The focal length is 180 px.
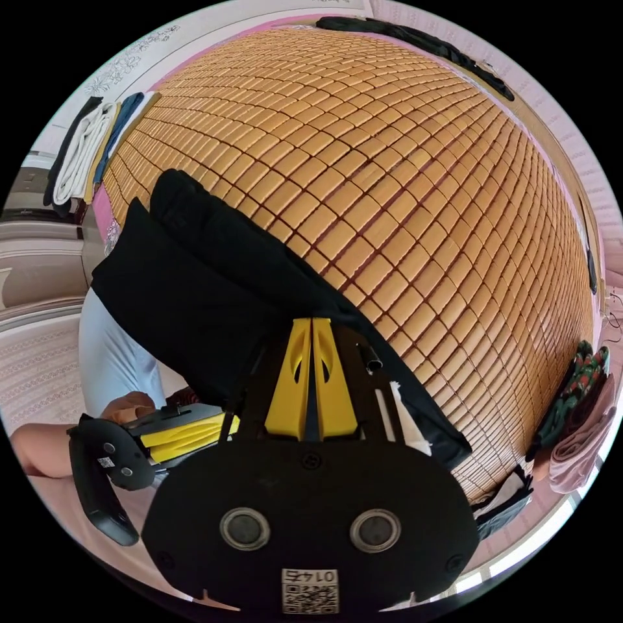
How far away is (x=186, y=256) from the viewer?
145mm

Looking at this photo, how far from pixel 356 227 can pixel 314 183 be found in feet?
0.193

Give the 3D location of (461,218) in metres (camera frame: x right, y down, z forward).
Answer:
(0.160, -0.108, 0.139)

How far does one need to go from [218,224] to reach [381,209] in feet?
0.496

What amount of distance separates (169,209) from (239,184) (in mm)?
79

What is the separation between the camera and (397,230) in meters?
0.147

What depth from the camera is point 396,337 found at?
16.0 centimetres

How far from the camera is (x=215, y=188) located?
0.492 ft

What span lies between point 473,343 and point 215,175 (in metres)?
0.341

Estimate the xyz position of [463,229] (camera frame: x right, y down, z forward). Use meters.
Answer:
(0.161, -0.095, 0.140)

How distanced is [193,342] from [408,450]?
7.32 inches

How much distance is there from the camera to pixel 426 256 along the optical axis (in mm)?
148

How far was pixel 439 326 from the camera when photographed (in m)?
0.156

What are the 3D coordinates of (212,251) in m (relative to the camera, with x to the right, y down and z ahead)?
(-0.090, -0.060, 0.143)

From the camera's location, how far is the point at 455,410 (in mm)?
163

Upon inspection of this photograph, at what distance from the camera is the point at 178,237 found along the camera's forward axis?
0.464 feet

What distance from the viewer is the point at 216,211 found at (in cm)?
14.0

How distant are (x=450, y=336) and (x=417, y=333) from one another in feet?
0.136
